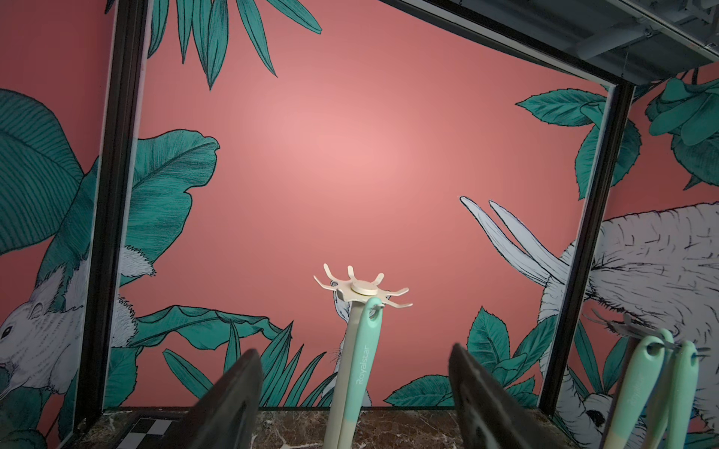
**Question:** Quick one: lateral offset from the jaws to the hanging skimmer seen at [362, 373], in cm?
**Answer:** 0.8 centimeters right.

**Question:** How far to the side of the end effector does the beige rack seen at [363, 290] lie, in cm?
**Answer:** 1.0 centimeters right.

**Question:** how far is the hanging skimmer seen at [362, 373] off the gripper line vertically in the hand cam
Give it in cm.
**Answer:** 12.2 centimeters down.

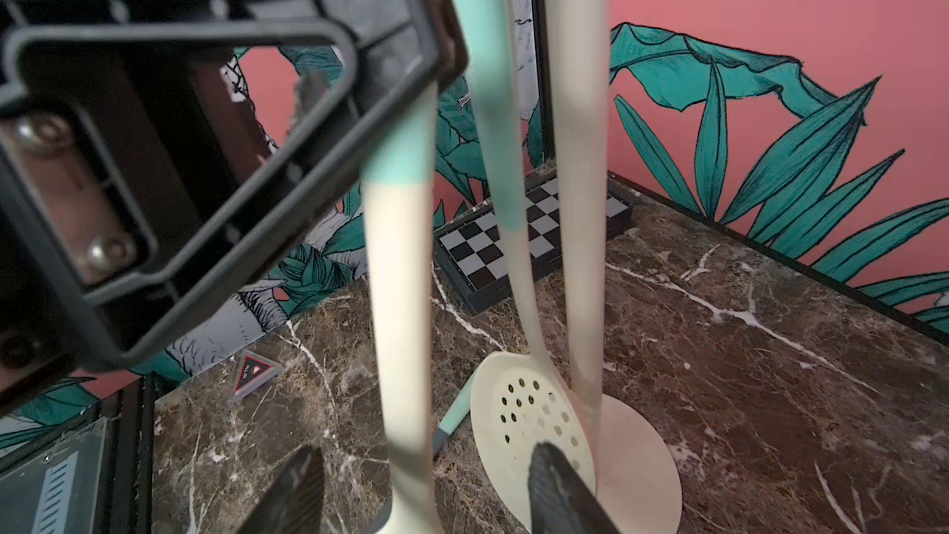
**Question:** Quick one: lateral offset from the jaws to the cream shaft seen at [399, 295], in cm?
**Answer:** 0.5 centimeters left.

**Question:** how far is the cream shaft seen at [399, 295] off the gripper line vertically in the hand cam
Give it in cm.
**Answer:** 3.9 centimeters up.

